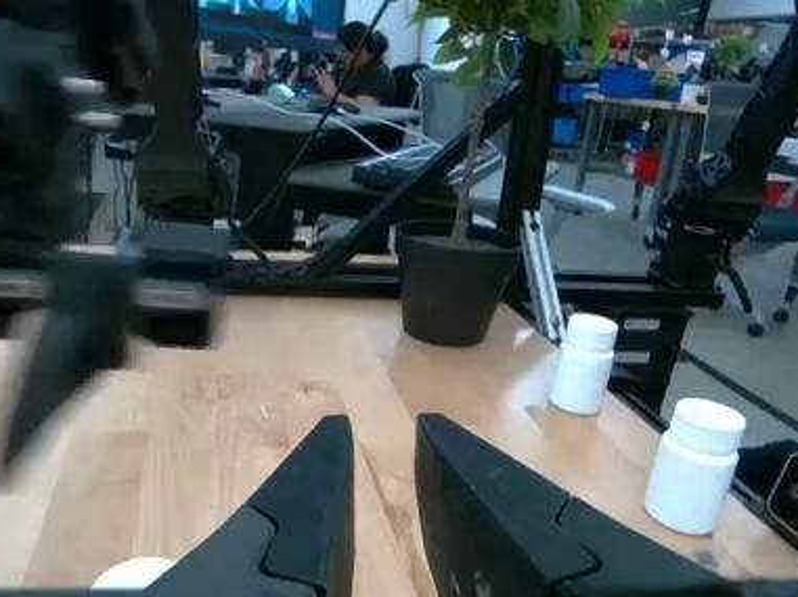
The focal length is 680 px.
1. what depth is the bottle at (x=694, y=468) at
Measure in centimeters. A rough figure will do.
Depth: 38cm.
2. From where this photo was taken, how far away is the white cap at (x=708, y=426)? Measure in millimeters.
I'd say 376mm.
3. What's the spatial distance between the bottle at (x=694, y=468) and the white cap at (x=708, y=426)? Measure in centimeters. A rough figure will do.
Straight line: 3cm.
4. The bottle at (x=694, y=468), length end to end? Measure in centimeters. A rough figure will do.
It's about 8cm long.
